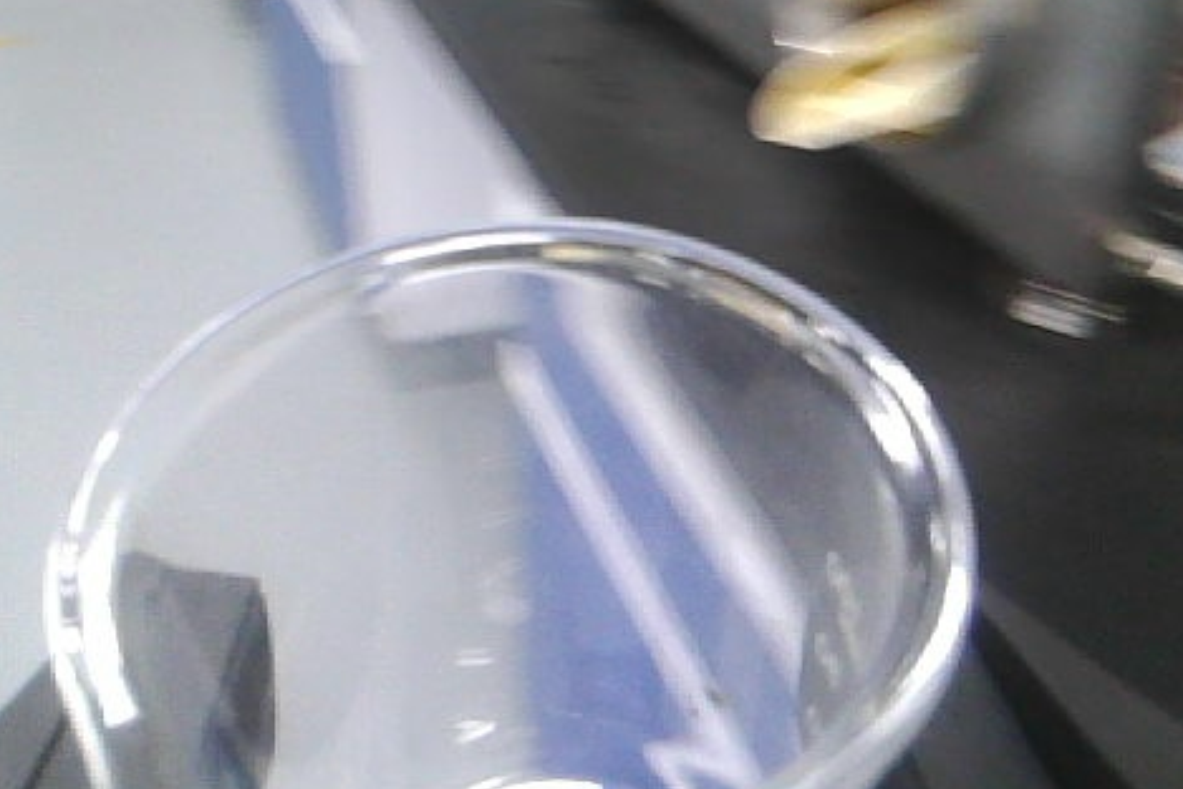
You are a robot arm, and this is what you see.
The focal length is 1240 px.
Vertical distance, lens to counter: 38.5 centimetres
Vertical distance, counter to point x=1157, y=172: 9.4 centimetres
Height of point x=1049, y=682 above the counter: 30.8 centimetres
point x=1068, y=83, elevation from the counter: 13.1 centimetres
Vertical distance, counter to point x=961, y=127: 8.7 centimetres
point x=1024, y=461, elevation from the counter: 0.0 centimetres
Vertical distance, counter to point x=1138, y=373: 0.0 centimetres
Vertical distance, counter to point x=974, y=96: 11.0 centimetres
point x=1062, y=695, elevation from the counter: 30.8 centimetres
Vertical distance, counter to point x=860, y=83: 10.0 centimetres
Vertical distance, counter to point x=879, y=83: 10.3 centimetres
